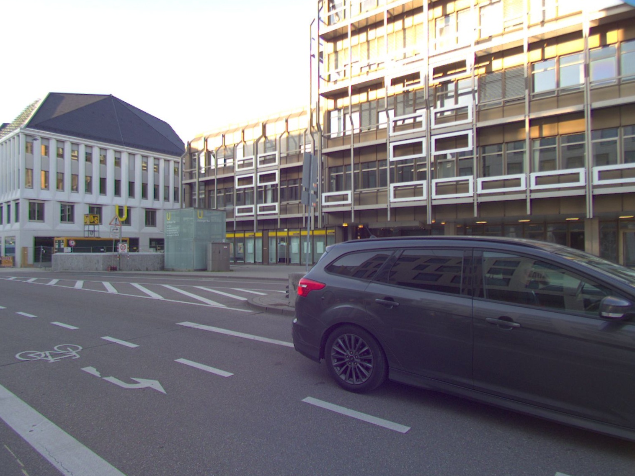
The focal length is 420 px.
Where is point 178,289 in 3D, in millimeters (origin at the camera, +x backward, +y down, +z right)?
(-14344, 1768, -4921)

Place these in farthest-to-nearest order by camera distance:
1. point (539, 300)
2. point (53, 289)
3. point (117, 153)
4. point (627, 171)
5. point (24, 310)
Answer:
point (117, 153)
point (627, 171)
point (53, 289)
point (24, 310)
point (539, 300)

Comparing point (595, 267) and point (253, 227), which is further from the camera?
point (253, 227)

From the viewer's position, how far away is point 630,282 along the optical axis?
300 centimetres

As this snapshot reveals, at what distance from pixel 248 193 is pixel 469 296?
3592 centimetres

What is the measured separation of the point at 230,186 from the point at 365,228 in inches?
522

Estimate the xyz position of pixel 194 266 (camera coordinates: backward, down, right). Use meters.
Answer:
(-26.58, 1.77, -8.05)

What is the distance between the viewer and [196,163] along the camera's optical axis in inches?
1559

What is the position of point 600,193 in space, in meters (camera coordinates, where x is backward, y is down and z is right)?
(-20.86, -2.03, 13.13)

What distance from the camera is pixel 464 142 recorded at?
25.1 metres

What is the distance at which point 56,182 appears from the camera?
4069cm

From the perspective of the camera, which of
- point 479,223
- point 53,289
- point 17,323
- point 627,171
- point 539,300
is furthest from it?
point 479,223

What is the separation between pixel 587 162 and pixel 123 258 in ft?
92.3

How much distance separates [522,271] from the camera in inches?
169

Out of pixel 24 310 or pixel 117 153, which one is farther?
pixel 117 153

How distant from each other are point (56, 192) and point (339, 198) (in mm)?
30539

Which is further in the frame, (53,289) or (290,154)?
(290,154)

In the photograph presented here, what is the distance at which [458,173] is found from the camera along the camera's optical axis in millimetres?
25438

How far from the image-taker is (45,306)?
31.7 feet

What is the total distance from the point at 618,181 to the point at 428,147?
8975mm

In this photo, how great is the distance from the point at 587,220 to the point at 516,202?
432 centimetres

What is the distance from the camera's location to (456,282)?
353 centimetres

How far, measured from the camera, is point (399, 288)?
385 cm
